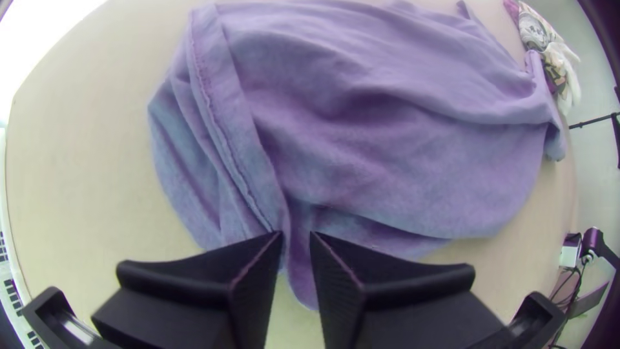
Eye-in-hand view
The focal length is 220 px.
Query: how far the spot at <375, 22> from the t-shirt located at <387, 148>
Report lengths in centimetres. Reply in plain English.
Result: Approximately 9.7 cm.
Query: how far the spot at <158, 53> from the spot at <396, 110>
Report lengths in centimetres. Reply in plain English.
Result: Approximately 17.6 cm.
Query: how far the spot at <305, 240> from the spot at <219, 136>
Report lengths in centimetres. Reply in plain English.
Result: Approximately 7.0 cm.
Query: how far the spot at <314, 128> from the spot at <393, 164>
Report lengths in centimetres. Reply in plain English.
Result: Approximately 4.9 cm.
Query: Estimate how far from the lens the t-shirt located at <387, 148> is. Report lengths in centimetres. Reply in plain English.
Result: The t-shirt located at <387, 148> sits about 11.8 cm away.
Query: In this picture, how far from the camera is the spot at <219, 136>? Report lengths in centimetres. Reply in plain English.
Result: The camera is 10.6 cm from the spot at <219, 136>.
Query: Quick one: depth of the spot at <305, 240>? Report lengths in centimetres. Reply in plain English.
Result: It's roughly 11.5 cm from the lens.
